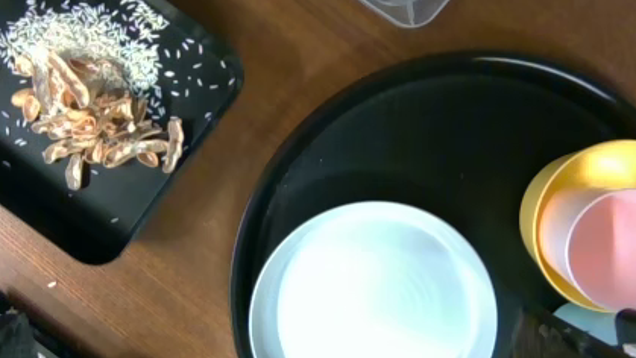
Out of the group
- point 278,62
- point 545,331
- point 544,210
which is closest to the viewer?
point 545,331

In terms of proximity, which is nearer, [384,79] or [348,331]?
[384,79]

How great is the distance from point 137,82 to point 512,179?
30.1cm

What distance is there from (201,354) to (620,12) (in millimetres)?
426

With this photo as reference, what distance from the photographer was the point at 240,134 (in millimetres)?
381

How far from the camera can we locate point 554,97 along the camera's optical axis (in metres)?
0.39

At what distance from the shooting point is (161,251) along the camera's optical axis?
0.39 metres

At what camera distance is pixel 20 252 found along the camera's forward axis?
1.243 ft

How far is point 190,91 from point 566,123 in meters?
0.29

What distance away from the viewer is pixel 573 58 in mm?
394

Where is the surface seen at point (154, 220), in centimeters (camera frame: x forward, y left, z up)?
(38.4, 13.1, -3.3)

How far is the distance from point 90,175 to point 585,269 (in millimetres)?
352

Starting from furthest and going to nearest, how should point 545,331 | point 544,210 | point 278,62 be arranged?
point 278,62 → point 544,210 → point 545,331

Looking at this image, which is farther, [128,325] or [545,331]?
[128,325]

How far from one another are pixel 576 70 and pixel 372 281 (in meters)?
0.22

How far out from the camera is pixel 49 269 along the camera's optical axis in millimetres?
382

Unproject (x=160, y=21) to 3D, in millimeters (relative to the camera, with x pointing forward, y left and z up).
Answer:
(364, 121, 120)

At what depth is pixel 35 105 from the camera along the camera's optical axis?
361mm

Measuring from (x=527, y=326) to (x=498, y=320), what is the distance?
0.34 m

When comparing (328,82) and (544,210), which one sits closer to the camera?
(544,210)

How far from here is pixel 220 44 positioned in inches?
14.27

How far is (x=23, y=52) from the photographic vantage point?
1.171 feet

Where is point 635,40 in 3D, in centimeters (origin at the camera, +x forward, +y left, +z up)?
(39.6, -24.5, 10.8)
